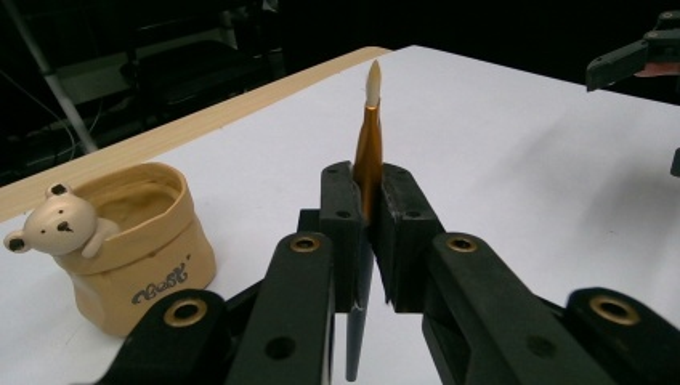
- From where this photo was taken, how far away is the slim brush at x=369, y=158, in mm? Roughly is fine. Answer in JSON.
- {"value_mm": 100}
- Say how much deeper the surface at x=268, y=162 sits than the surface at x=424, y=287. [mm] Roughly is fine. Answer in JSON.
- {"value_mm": 272}
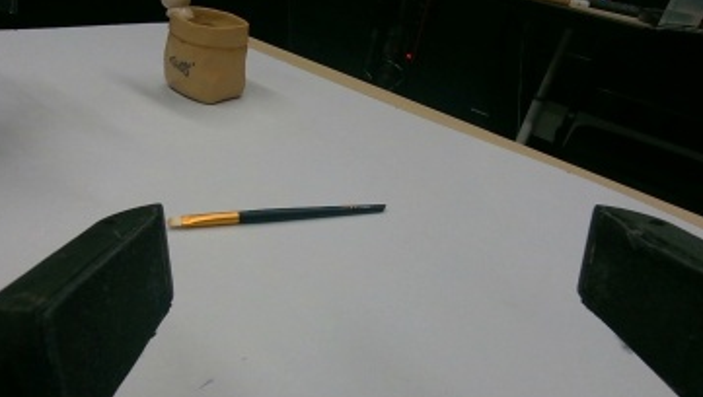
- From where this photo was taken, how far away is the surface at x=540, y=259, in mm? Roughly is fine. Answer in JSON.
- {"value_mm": 303}
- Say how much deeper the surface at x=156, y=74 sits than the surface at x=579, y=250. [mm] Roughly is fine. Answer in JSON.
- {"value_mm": 138}
